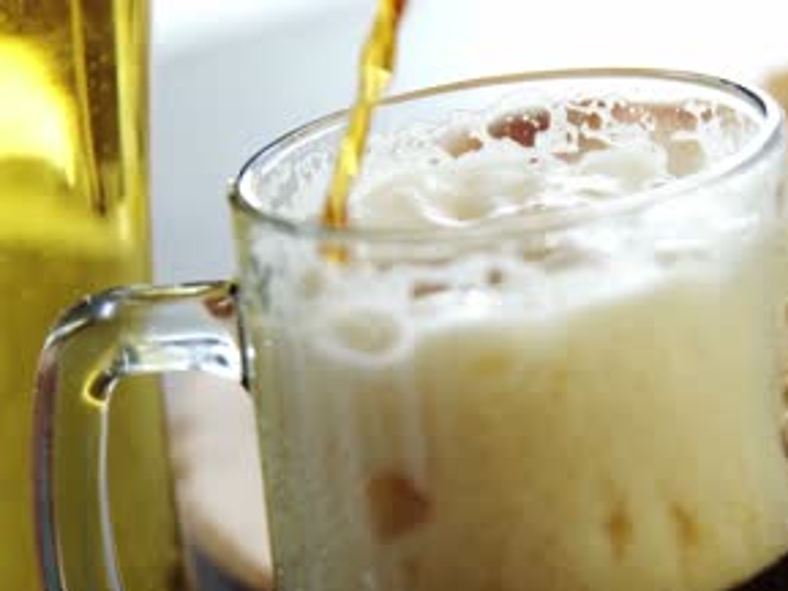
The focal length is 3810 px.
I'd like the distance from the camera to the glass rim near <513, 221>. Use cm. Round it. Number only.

53

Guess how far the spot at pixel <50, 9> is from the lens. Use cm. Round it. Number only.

62

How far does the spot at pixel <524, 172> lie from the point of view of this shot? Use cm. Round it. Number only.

57

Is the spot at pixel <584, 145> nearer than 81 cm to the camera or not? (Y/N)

Y

